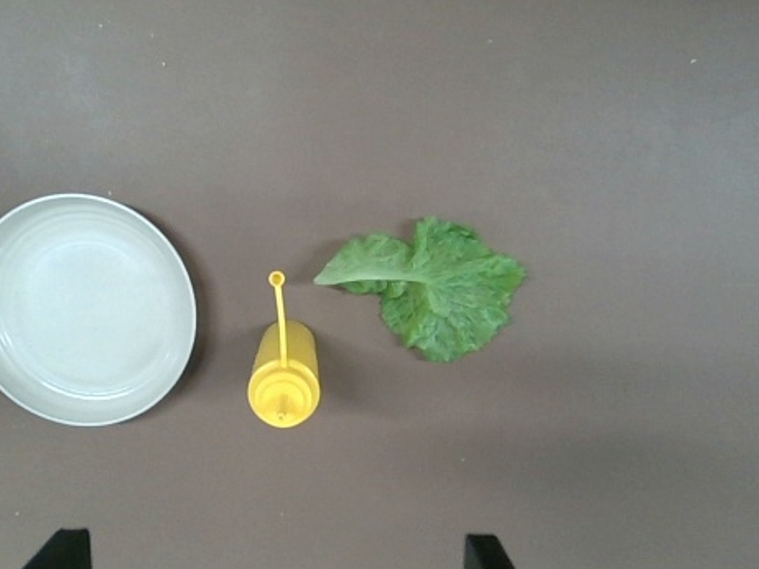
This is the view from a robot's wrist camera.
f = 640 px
quick one: gripper goes right, does it move away from the cream plate at column 78, row 290? -> Yes
Imagine someone sliding the lettuce leaf over to the yellow squeeze bottle. Right or left, in the image? -> Left
Would a 200 millimeters advance of the gripper push its fingertips past the spot where they're even with the lettuce leaf? -> No
